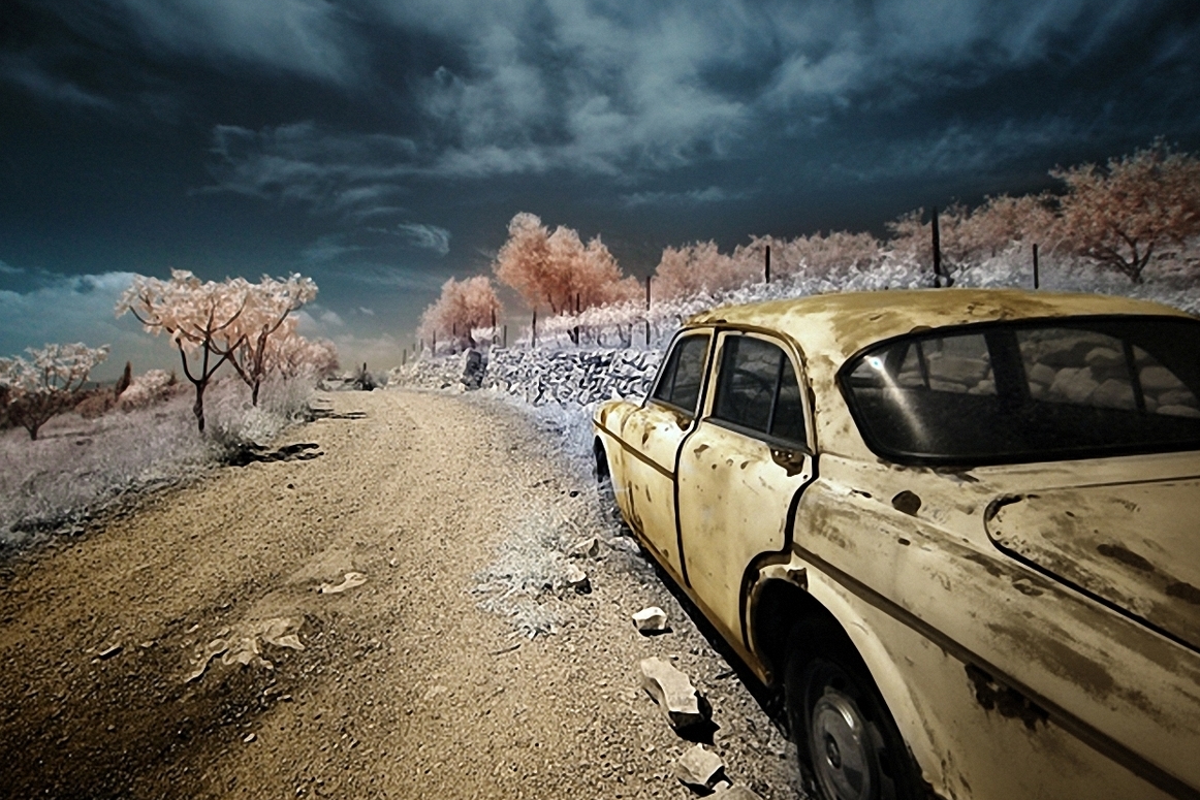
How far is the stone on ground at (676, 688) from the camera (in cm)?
204.1
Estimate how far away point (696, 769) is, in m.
1.728
